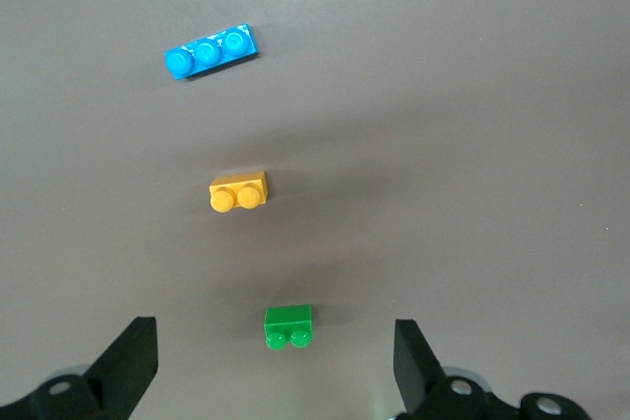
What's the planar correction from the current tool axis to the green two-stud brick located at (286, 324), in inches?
left by 0.5 in, down by 6.5 in
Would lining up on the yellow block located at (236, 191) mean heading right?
no
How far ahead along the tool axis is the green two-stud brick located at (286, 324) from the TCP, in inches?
13.9 in
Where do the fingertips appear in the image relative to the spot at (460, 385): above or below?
above
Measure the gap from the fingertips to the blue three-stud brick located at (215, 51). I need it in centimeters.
32.7 cm
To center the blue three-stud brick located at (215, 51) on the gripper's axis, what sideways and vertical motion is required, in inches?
left by 3.2 in, up by 6.6 in
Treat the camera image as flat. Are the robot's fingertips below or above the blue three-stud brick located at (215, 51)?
below
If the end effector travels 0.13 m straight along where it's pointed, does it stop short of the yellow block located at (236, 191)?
yes
